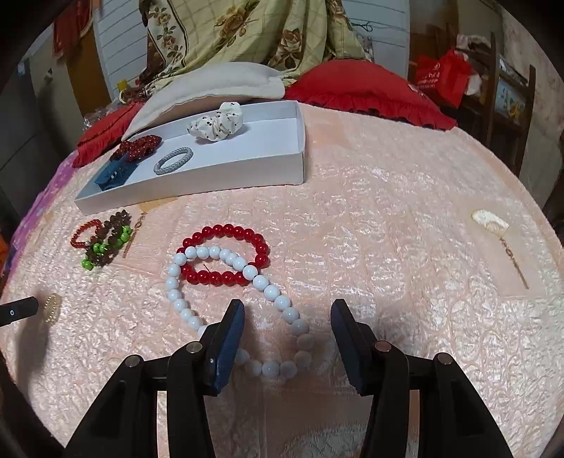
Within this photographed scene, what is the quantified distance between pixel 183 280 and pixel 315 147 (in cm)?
21.3

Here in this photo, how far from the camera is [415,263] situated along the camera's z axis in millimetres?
138

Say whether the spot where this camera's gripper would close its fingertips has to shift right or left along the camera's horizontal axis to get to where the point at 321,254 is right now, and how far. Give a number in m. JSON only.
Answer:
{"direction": "right", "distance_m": 0.025}

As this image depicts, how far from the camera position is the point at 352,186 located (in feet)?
0.638

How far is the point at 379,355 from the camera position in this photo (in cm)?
6.5

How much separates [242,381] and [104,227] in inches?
9.19

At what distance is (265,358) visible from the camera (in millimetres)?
111

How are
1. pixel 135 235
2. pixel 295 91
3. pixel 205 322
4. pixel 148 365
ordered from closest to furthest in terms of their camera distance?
pixel 148 365 → pixel 205 322 → pixel 135 235 → pixel 295 91

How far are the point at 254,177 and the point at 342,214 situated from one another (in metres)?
0.089

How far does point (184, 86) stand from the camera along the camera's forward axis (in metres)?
0.354

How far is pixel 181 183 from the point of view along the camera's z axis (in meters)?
0.197

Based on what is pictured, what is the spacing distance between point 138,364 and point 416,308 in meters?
0.152

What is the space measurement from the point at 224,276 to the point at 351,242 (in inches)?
3.67

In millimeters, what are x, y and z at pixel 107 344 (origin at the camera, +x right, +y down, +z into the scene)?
(-137, 73, 115)

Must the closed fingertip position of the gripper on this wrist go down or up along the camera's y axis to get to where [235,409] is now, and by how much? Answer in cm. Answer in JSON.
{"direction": "down", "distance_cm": 5.0}

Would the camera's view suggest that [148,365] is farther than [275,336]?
No

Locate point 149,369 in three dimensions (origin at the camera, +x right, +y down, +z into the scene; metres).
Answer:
(-0.052, 0.046, 0.064)

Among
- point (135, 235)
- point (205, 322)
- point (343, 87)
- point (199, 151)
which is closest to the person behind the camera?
point (205, 322)

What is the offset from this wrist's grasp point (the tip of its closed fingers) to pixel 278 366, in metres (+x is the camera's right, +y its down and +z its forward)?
(-0.004, 0.027, -0.022)

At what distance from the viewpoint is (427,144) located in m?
0.260

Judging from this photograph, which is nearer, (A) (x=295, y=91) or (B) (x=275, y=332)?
(B) (x=275, y=332)

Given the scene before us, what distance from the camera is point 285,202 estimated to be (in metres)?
0.188

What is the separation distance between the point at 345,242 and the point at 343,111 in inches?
13.06

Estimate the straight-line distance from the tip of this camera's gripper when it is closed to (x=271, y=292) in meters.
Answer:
0.014

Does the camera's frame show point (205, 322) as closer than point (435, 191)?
Yes

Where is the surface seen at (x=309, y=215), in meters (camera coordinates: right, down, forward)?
(0.021, -0.028, 0.175)

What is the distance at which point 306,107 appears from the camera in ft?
1.199
